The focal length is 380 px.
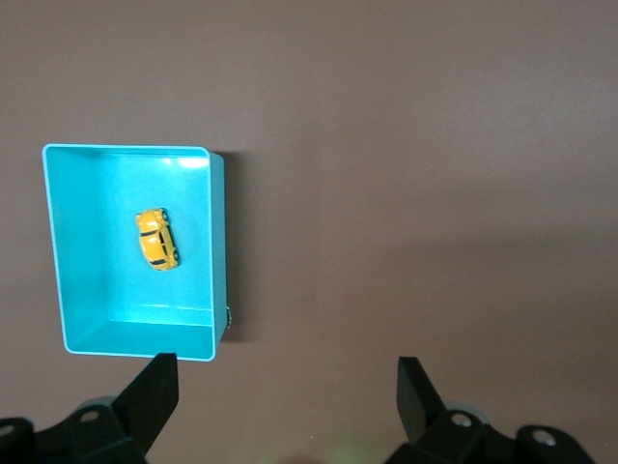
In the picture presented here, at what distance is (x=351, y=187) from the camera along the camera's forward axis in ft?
1.999

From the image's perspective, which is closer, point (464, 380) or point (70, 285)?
point (70, 285)

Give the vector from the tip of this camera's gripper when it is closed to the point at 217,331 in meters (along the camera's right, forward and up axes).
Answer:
(-0.138, 0.424, -0.087)

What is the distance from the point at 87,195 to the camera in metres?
0.611

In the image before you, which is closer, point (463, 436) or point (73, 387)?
point (463, 436)

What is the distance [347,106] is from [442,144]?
6.39 inches

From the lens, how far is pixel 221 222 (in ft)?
1.995

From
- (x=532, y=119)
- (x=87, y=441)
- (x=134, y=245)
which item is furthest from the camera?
(x=134, y=245)

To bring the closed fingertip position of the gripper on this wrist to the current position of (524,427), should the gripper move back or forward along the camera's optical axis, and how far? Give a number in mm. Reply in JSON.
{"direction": "back", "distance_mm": 62}

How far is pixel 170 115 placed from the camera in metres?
0.601

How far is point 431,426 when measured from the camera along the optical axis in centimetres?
10.8

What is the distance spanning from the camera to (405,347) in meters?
0.658

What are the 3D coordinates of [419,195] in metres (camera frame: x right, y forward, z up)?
(0.174, 0.607, 0.066)

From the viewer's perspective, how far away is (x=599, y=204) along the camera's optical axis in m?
0.596

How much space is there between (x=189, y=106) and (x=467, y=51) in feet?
1.441

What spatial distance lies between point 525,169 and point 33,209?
32.51 inches

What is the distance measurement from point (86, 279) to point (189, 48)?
0.411 meters

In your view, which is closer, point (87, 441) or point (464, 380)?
point (87, 441)

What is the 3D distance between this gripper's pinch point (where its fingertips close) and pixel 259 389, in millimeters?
574

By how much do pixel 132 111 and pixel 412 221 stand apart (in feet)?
1.607

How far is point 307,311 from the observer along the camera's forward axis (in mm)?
654

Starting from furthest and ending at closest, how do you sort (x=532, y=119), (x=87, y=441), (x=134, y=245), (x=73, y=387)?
(x=73, y=387) > (x=134, y=245) > (x=532, y=119) > (x=87, y=441)

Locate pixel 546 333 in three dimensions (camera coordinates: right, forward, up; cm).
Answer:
(40.4, 64.1, -16.7)

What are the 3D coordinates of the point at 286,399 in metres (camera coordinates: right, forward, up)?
(-0.048, 0.690, -0.302)

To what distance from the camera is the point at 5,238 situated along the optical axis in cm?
65.3

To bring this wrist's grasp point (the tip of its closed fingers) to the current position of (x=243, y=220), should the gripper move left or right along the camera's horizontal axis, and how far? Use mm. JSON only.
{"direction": "left", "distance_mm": 104}

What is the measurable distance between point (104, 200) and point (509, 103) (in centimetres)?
67.7
